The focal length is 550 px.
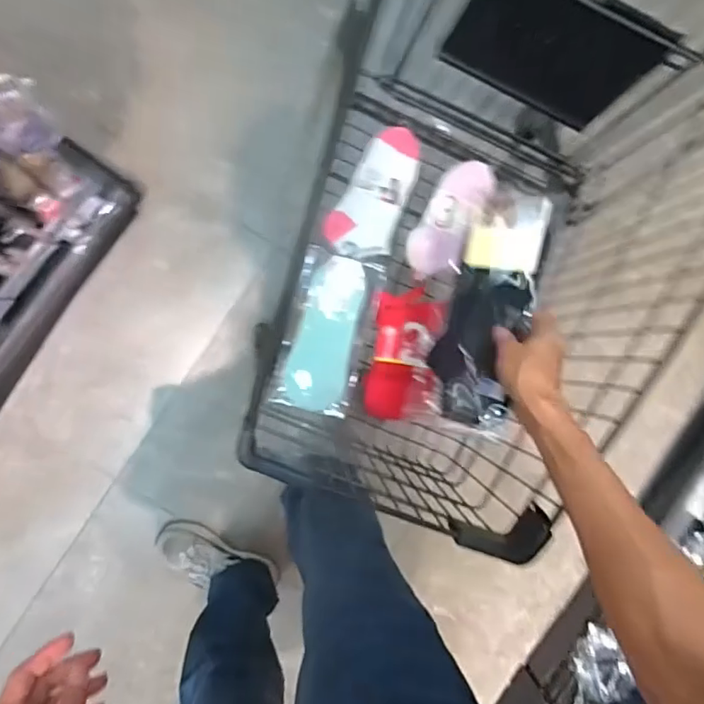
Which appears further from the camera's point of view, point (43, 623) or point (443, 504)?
point (43, 623)

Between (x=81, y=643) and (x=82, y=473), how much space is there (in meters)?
0.35

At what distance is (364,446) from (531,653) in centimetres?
92.8

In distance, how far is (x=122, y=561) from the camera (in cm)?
119.3

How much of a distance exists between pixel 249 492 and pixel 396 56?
35.62 inches

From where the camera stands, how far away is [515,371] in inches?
19.80

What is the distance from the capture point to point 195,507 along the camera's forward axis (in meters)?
1.21

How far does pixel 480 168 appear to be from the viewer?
0.80 metres

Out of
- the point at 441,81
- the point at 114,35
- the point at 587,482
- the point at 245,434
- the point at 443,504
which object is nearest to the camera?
the point at 587,482

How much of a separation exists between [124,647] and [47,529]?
310mm

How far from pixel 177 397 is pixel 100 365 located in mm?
174

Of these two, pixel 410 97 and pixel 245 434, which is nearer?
pixel 245 434

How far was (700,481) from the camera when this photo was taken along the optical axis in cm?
124.8

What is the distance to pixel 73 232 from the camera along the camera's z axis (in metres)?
0.91

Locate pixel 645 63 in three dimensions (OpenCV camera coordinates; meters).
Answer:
(0.322, -0.318, 0.604)

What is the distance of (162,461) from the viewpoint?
3.932ft

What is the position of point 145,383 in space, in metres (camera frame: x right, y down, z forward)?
(-0.452, 0.067, 1.178)

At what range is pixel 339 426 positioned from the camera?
2.512 feet

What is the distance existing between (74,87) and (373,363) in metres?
0.89

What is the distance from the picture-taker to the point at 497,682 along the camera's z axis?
1.36 m

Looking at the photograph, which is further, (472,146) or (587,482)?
(472,146)

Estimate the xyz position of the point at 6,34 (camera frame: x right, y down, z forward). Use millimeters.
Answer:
(-653, -600, 982)

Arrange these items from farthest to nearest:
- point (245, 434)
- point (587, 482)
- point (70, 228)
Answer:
point (70, 228) > point (245, 434) > point (587, 482)
